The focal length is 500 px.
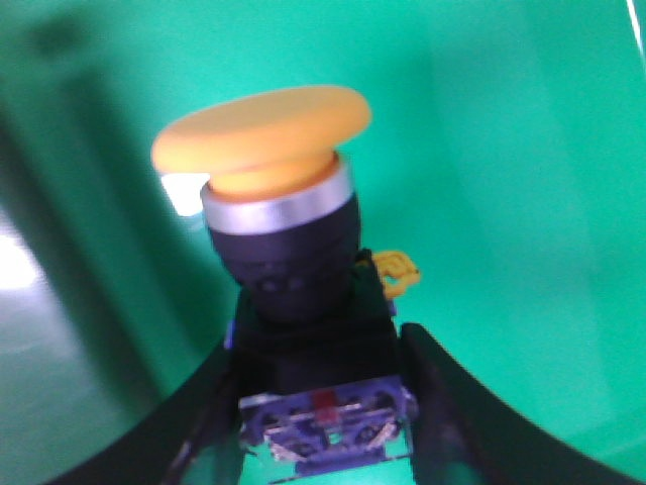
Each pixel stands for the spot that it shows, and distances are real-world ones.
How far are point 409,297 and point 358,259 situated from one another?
9.8 cm

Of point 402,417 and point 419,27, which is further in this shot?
point 419,27

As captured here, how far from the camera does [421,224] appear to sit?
0.669 ft

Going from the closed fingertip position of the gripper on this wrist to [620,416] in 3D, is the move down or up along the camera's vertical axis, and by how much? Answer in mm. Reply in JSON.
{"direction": "down", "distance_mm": 52}

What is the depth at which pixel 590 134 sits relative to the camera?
0.666 feet

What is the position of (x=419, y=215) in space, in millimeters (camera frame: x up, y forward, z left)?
(6, 203, -41)

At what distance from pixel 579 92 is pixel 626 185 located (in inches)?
1.73

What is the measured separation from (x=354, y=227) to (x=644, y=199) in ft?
0.567

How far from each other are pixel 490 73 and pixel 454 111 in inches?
0.77

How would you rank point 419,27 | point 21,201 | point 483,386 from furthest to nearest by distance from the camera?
point 419,27 > point 21,201 > point 483,386

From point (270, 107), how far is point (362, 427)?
6.4 cm

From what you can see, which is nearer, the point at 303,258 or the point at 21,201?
the point at 303,258

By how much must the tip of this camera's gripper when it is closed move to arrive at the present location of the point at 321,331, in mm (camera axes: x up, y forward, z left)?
(13, -23, 3)

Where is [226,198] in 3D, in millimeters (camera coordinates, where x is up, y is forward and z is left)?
(6, 86, 16)

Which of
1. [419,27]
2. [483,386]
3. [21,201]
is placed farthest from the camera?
[419,27]

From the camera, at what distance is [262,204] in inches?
3.28

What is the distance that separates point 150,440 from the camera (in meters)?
0.072

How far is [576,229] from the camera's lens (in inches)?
8.24

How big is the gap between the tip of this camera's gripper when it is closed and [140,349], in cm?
7.0

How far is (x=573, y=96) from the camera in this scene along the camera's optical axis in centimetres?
20.0

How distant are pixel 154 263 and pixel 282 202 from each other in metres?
0.128

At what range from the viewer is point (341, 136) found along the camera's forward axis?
8.9cm

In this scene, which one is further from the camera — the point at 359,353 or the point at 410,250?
the point at 410,250

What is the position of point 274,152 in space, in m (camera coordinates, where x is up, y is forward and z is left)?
(0.013, 0.080, 0.007)

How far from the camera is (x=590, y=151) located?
8.04 inches

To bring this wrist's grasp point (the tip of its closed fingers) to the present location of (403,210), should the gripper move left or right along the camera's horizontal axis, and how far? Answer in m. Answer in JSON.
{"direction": "right", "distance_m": 0.031}

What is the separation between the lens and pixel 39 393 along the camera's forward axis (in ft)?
0.464
